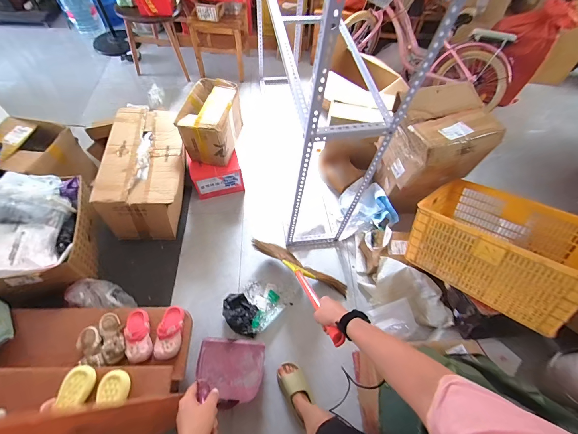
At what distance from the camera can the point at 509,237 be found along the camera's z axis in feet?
4.57

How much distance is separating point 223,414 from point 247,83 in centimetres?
243.5

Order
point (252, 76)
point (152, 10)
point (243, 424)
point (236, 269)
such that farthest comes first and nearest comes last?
point (252, 76) > point (152, 10) > point (236, 269) > point (243, 424)

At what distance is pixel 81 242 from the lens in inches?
52.04

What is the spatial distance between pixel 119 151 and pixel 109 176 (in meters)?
0.16

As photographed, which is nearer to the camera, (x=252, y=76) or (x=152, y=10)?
(x=152, y=10)

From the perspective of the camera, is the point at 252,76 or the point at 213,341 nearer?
the point at 213,341

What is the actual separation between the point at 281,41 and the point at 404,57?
1605 millimetres

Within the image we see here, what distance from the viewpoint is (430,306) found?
1321 mm

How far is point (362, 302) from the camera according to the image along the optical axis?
143.5cm

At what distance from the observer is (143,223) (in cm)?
139.5

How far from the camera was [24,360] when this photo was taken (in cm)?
113.9

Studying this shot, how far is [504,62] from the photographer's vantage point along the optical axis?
6.793 feet

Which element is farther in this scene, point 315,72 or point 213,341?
point 213,341

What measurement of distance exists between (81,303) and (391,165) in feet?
5.41

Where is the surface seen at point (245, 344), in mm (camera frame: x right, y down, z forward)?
(-200, 584, 1267)

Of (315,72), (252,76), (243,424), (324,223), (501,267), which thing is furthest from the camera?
(252,76)

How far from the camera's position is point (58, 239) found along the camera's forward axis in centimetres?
122.8

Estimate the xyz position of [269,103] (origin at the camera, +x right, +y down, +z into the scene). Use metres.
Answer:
(-0.143, -0.825, 2.009)

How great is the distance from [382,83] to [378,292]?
157.3cm

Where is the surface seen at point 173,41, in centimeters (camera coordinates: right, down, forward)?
(-89.1, -134.8, 213.1)

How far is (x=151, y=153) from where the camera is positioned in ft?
4.77

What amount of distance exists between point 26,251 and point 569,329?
7.931ft
